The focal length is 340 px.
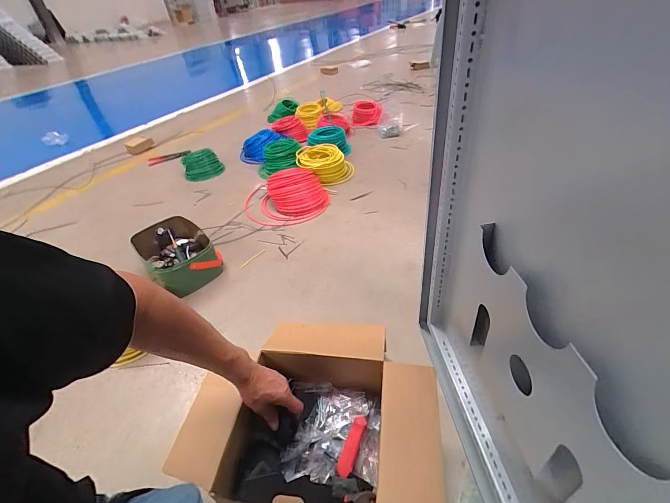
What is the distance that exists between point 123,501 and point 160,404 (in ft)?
1.760

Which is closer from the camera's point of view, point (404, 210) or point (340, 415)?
point (340, 415)

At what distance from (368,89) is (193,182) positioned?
156.8cm

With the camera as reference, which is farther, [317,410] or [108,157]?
[108,157]

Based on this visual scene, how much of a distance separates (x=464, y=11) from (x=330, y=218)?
41.41 inches

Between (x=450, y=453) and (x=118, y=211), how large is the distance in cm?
184.9

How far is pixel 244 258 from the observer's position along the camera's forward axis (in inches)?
48.49

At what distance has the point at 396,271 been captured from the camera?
45.04 inches

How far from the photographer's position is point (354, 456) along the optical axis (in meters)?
0.660

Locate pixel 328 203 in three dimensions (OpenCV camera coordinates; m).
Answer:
(-0.029, -0.210, 1.462)

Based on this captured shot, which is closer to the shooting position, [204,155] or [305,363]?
[305,363]

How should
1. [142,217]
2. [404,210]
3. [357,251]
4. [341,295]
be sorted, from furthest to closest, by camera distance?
1. [142,217]
2. [404,210]
3. [357,251]
4. [341,295]

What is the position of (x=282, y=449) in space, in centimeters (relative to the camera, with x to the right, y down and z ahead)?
(-10.2, 38.6, 65.4)

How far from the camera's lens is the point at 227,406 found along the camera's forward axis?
0.618m

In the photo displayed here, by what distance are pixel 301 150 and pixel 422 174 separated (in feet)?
1.913

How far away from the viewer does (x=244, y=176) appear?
179.1 cm

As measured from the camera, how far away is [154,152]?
6.614ft

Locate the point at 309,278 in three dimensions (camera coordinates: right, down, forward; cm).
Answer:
(-8.7, 9.3, 114.6)

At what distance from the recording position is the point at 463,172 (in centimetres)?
44.9

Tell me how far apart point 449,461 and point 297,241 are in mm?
850

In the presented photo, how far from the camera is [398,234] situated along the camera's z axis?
1.300 m

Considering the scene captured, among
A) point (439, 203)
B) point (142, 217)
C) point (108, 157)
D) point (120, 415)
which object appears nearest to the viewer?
point (439, 203)

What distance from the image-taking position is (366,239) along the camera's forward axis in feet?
4.225
